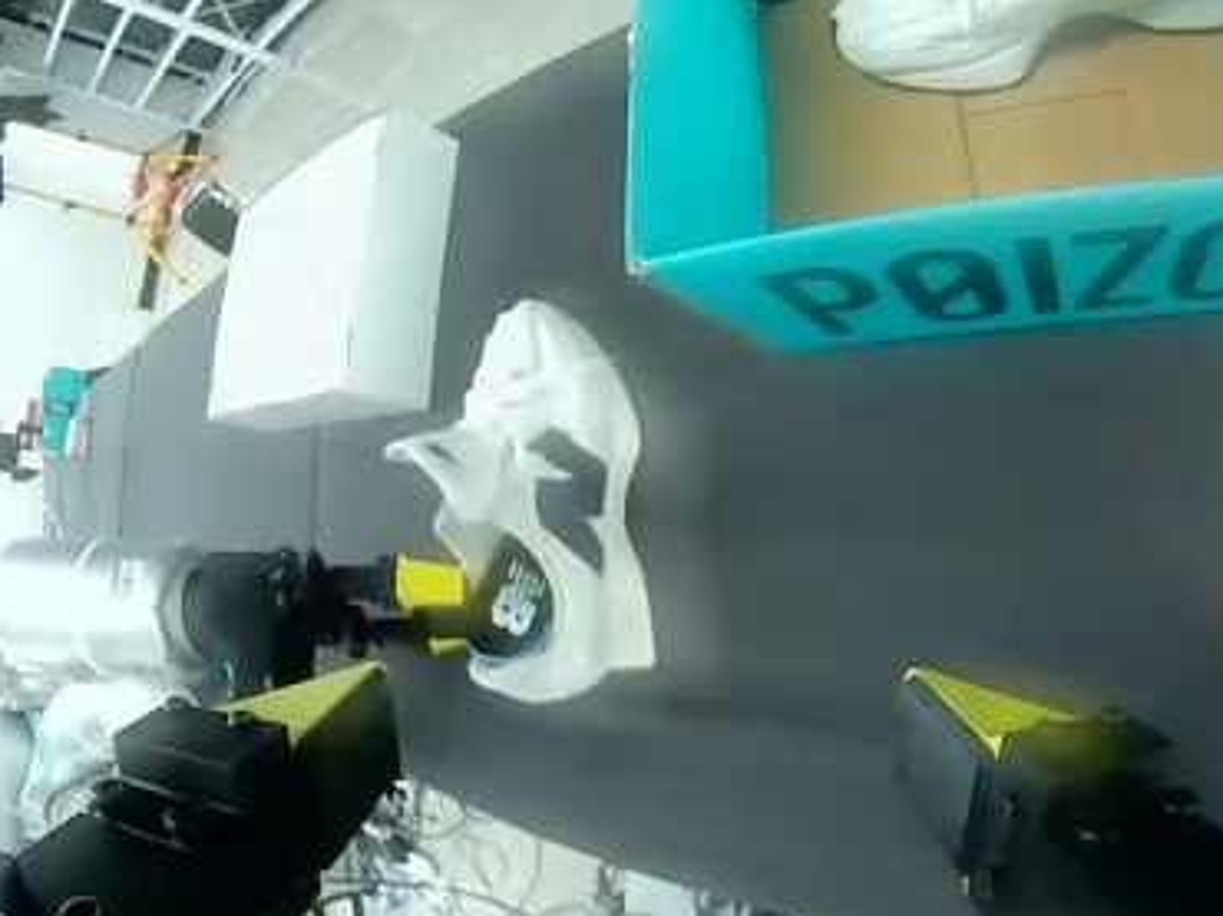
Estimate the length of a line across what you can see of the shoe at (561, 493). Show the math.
Real size ≈ 14.1 cm
Opposite edges: (445, 538), (636, 465)
Apparent size = sqrt((636 - 445)^2 + (538 - 465)^2) = 204 px
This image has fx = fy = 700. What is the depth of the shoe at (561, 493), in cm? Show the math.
Distance = focal length * real size / apparent size = 700 * 14.1 / 204 = 48.4 cm
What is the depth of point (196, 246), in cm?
355.0
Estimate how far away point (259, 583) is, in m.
0.36
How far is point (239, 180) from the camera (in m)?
3.38
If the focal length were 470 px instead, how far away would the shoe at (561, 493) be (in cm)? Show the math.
Distance = focal length * real size / apparent size = 470 * 14.1 / 204 = 32.5 cm
